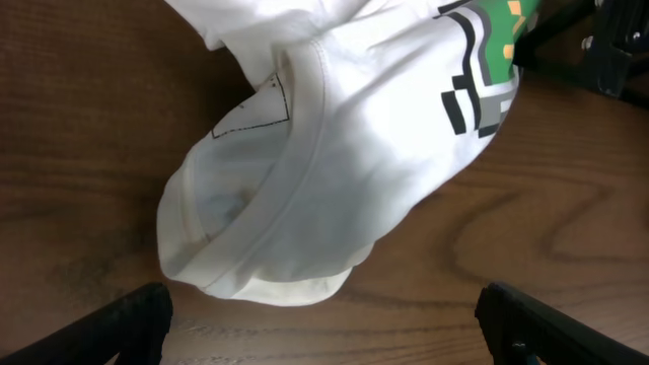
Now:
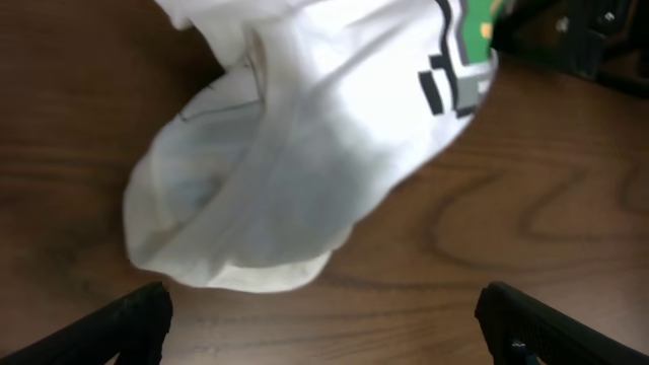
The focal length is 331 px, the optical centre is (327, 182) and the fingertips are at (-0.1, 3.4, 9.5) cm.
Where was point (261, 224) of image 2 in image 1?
[286, 239]
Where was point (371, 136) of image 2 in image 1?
[394, 154]
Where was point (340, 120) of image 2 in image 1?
[364, 139]
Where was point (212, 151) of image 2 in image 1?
[241, 167]
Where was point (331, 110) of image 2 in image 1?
[355, 129]
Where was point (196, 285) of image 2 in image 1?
[222, 297]
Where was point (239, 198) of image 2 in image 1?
[266, 213]
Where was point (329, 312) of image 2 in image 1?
[347, 328]
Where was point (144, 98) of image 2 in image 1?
[177, 115]
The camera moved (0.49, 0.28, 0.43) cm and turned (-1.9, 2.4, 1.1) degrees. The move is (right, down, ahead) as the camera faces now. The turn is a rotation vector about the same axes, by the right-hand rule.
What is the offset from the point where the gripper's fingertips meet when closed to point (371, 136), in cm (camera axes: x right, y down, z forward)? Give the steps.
In image 1: (394, 154)
Lens distortion: small
With the camera's turn undone = (394, 154) rotated by (1.9, -2.4, -1.1) degrees = (379, 142)
Shift in x = 379 − 371 = 8 px, too small to triangulate
Depth by eye ≈ 16.5 cm
Right of the camera = (x − centre x) × depth / focal length = (371 − 327) × 16.5 / 331 = 2.2 cm
Down from the camera = (y − centre y) × depth / focal length = (136 − 182) × 16.5 / 331 = -2.3 cm
From the fingertips = (right, down, depth) − fingertips = (2.2, -2.3, 16.5) − (-0.1, 3.4, 9.5) = (2.3, -5.7, 7.0) cm
Between the fingers? no
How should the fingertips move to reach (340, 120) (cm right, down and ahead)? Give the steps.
In image 1: (364, 139)
Lens distortion: small
With the camera's turn undone = (364, 139) rotated by (1.9, -2.4, -1.1) degrees = (349, 127)
Shift in x = 349 − 340 = 9 px, too small to triangulate
Depth by eye ≈ 16.1 cm
Right of the camera = (x − centre x) × depth / focal length = (340 − 327) × 16.1 / 331 = 0.6 cm
Down from the camera = (y − centre y) × depth / focal length = (120 − 182) × 16.1 / 331 = -3.0 cm
From the fingertips = (right, down, depth) − fingertips = (0.6, -3.0, 16.1) − (-0.1, 3.4, 9.5) = (0.7, -6.4, 6.6) cm
Between the fingers? no
